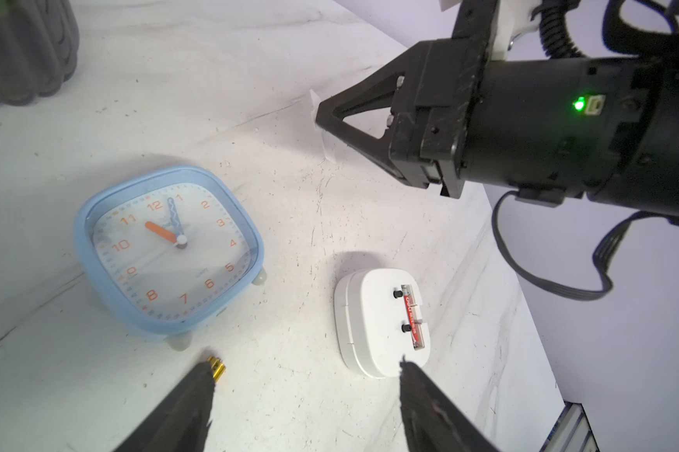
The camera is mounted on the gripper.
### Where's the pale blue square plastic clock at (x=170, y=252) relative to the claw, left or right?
That's left.

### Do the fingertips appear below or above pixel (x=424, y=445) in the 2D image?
In the 2D image, the fingertips are above pixel (x=424, y=445).

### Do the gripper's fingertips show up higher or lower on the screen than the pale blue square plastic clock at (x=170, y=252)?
In the picture, the gripper's fingertips appear lower than the pale blue square plastic clock at (x=170, y=252).

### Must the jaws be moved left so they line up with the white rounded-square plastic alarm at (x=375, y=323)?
no

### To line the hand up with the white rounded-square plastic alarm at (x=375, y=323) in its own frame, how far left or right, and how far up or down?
You'd move 5.8 cm right and 8.4 cm down.

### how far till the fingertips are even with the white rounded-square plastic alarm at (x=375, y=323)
Roughly 10.7 cm ahead of the tips.

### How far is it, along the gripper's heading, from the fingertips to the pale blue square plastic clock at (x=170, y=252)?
7.4 cm or so.

